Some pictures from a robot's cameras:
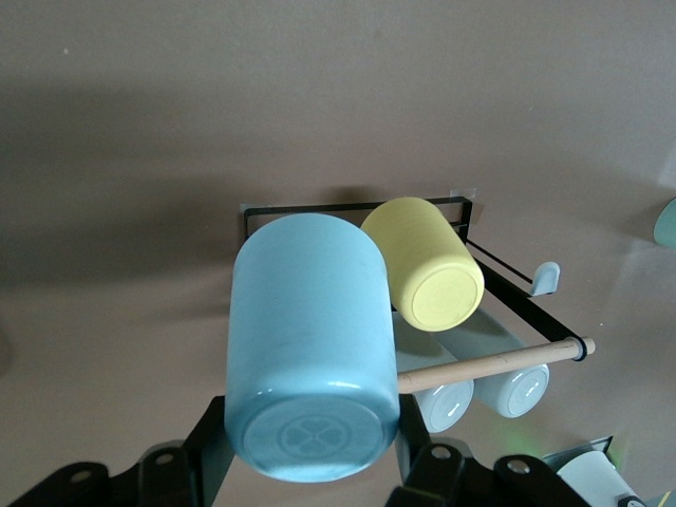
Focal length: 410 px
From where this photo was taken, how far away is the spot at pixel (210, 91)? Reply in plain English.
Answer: I'd say 313mm.
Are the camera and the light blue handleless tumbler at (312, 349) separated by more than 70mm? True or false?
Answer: true
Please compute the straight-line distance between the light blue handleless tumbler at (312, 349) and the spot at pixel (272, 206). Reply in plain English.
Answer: They're about 262mm apart.
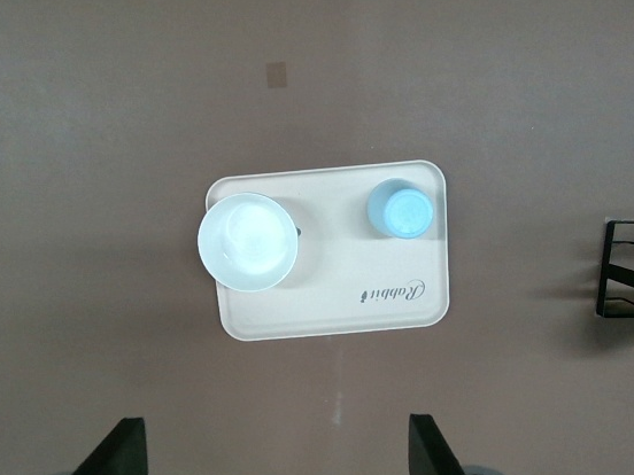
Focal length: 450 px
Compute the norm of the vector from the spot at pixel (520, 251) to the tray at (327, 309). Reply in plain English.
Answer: Approximately 268mm.
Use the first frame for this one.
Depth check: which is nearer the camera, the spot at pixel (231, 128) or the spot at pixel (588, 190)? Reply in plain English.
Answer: That's the spot at pixel (231, 128).
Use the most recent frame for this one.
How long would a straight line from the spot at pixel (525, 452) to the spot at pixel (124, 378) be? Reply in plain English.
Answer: Close to 587mm.
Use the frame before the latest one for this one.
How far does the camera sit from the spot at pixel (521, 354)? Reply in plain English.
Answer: 285mm, roughly.
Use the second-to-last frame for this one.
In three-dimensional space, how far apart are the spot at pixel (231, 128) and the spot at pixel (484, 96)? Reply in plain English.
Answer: Close to 239mm.
